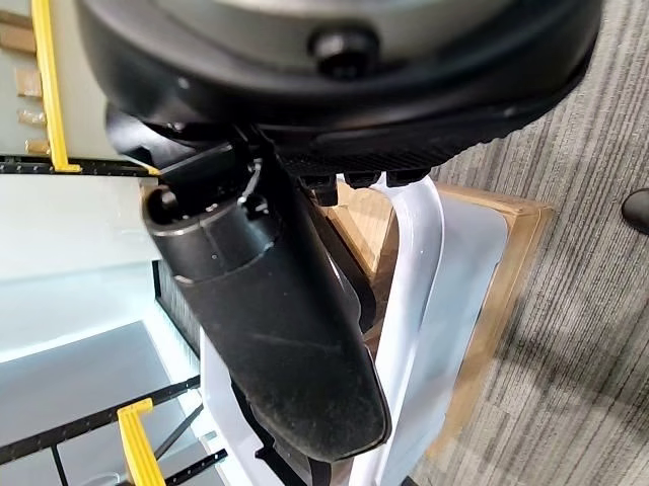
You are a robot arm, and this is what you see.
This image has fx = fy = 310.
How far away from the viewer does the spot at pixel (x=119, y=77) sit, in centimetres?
4.7 cm.
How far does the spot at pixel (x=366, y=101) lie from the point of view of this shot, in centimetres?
4.8 cm.
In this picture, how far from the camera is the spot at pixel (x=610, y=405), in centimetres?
51.4 cm.
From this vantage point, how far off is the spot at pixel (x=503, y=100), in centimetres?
4.8 cm.
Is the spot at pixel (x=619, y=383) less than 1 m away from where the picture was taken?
Yes.
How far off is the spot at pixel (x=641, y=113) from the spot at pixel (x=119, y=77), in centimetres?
67.2 cm.
